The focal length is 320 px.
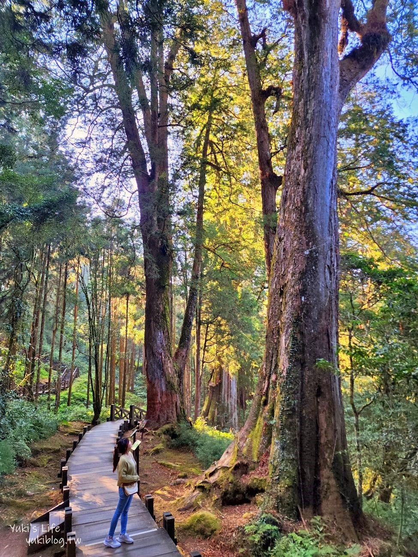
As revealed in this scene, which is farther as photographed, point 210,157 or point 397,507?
point 210,157

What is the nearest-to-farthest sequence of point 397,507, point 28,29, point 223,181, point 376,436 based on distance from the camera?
point 376,436
point 397,507
point 28,29
point 223,181

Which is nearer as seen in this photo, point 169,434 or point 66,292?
point 169,434

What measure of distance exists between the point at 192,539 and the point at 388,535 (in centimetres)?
248

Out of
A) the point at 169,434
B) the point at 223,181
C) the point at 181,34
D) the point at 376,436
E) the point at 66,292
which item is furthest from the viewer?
the point at 66,292

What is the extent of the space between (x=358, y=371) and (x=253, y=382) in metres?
19.2

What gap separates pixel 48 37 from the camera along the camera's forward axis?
6.17m

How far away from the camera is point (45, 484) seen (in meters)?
7.10

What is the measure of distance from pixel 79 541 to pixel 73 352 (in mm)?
15970

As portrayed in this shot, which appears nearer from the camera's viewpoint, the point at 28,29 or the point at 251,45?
the point at 28,29

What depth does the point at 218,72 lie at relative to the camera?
10.2m

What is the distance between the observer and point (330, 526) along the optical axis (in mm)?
3680

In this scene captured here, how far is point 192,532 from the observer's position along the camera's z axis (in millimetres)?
4418

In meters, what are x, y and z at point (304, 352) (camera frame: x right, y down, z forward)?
(1.33, 1.03, 4.41)

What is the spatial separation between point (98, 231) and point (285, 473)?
10133 millimetres

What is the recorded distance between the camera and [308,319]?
4.47 metres

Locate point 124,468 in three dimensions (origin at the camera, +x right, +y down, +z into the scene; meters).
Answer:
(-1.11, 2.50, 4.14)

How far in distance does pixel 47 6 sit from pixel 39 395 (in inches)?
803

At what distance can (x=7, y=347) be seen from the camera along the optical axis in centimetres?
876

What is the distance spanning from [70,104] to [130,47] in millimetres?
4147

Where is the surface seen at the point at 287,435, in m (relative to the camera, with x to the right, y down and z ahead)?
(1.03, 2.06, 4.16)

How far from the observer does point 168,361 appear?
10938mm

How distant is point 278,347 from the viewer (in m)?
4.94
